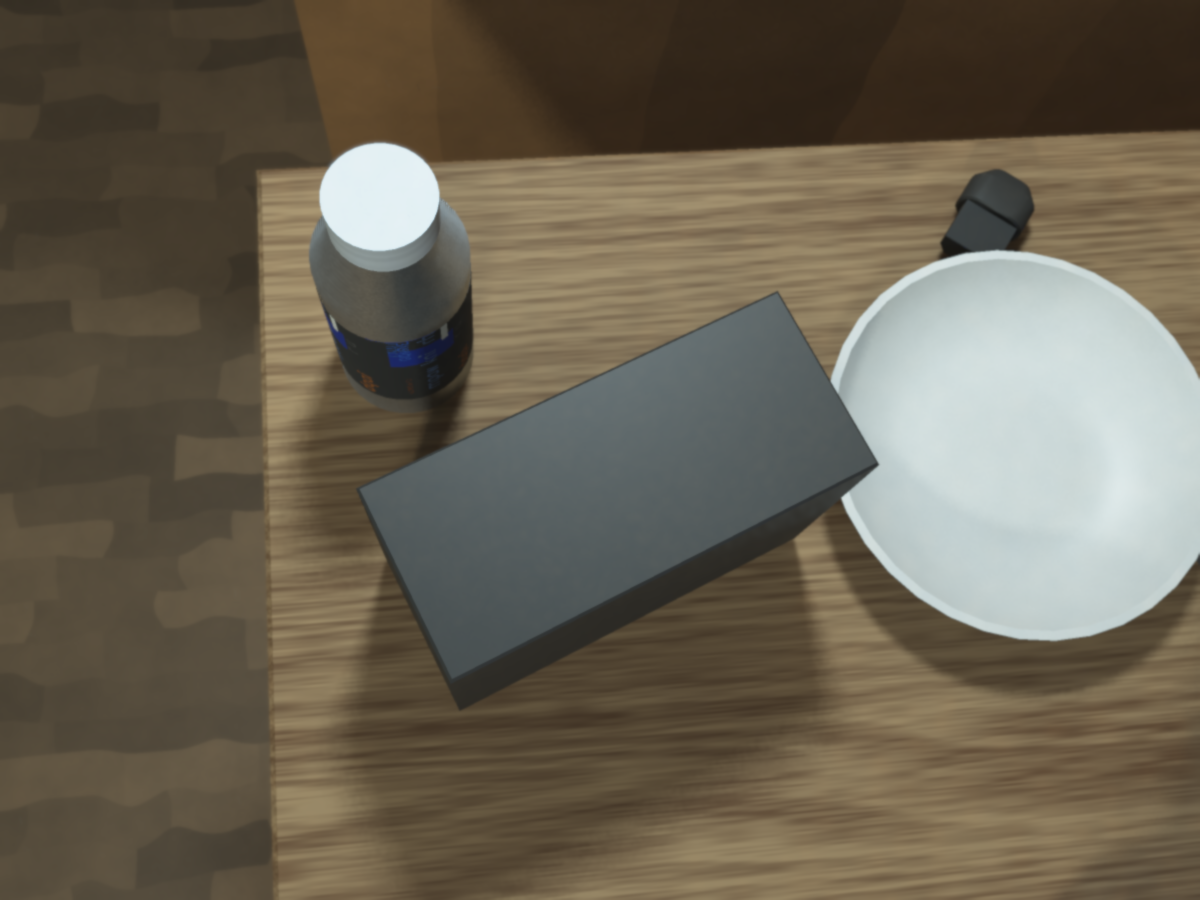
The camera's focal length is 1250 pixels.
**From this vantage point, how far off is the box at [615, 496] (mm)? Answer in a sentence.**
Along the camera's viewing axis, the box at [615, 496] is 319 mm out.

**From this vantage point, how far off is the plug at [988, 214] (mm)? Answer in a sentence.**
In this image, the depth of the plug at [988, 214] is roughly 445 mm.

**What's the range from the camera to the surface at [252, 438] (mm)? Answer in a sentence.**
The surface at [252, 438] has a depth from the camera of 1238 mm.

